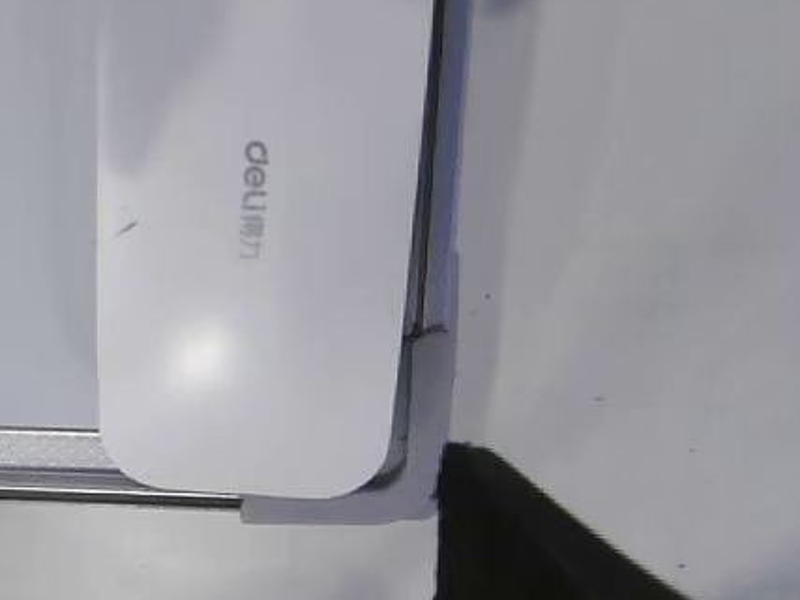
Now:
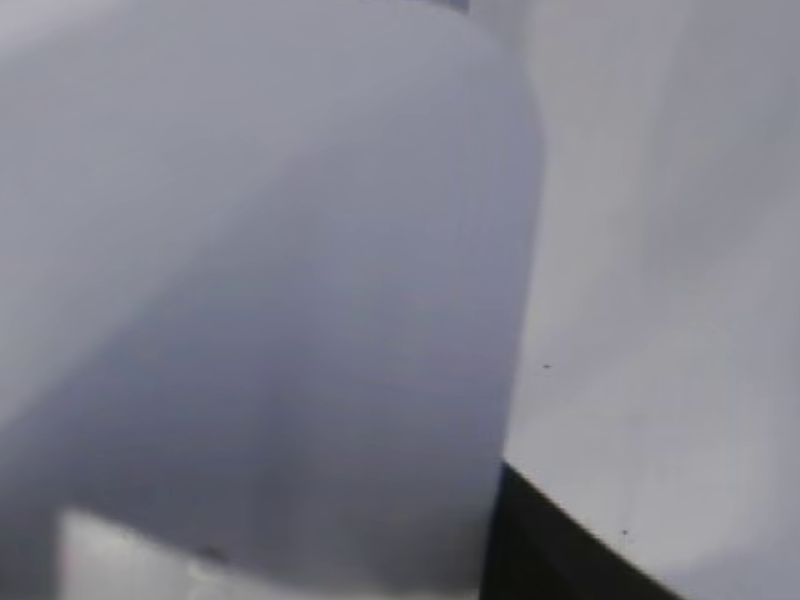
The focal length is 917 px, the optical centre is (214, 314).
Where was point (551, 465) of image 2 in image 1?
[600, 500]
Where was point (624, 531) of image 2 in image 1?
[677, 564]
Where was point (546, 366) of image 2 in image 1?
[593, 398]
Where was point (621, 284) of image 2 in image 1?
[672, 310]
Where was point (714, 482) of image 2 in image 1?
[770, 511]
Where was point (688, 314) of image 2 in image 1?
[743, 339]
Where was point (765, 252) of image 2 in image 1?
out of view
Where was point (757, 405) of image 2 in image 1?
out of view
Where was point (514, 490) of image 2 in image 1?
on the gripper
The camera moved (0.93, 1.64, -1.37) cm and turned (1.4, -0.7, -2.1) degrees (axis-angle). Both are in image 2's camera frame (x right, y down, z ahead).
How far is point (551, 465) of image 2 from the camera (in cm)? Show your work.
In image 1: (600, 500)
Lens distortion: small
With the camera's turn undone = (600, 500) rotated by (-1.4, 0.7, 2.1) degrees = (608, 539)
Parallax in y = 539 − 465 = 74 px
Pixels from centre = 539 − 314 = 225 px
Depth = (focal length × move down − pixels from centre × move ahead) ÷ parallax = (917 × 1.64 − 225 × (-1.37)) ÷ 74 = (1503.88 − (-308.25)) ÷ 74 = 1812.13 ÷ 74 = 24.5 cm
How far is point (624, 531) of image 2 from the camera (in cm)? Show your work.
In image 1: (677, 564)
Lens distortion: small
With the camera's turn undone = (677, 564) rotated by (-1.4, 0.7, 2.1) degrees = (685, 607)
Parallax in y = 607 − 531 = 76 px
Pixels from centre = 607 − 314 = 293 px
Depth = (focal length × move down − pixels from centre × move ahead) ÷ parallax = (917 × 1.64 − 293 × (-1.37)) ÷ 76 = (1503.88 − (-401.41)) ÷ 76 = 1905.29 ÷ 76 = 25.1 cm
